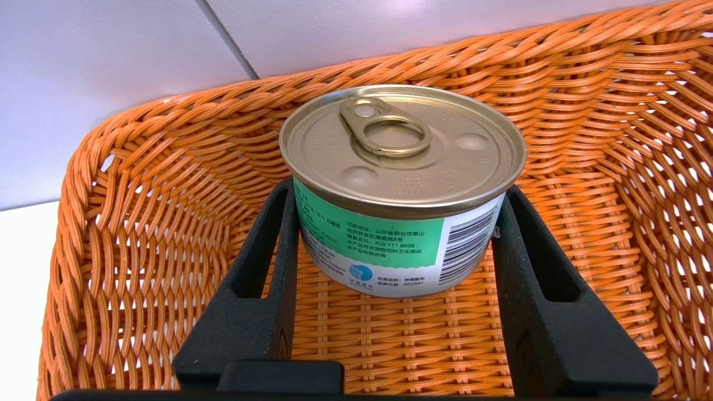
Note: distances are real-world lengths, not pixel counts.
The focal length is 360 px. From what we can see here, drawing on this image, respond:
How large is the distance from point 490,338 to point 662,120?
0.438ft

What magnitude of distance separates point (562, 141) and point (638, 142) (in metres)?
0.035

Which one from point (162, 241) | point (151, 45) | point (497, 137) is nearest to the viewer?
point (497, 137)

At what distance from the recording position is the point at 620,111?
6.61 inches

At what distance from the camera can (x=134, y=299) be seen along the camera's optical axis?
0.163 m

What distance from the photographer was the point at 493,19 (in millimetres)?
147

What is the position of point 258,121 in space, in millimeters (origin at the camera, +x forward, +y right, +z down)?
(167, -47, -38)

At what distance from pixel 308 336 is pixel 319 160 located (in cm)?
13.8

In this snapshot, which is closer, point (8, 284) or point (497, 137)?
point (497, 137)

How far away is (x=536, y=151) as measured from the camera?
19.2 cm

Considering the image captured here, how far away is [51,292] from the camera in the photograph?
0.141 meters

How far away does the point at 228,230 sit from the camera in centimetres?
22.3

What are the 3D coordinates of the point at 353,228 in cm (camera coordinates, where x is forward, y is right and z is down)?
(9.1, -0.2, 0.7)

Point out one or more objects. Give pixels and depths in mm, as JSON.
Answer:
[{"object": "rectangular orange-tan woven wicker basket", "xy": [139, 211], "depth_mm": 171}, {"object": "small squat round tin can", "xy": [403, 183], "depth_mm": 89}]

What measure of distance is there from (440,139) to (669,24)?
0.368 feet

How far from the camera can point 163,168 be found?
176 millimetres

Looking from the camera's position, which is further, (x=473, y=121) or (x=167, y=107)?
(x=167, y=107)

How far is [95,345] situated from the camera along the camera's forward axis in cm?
14.3
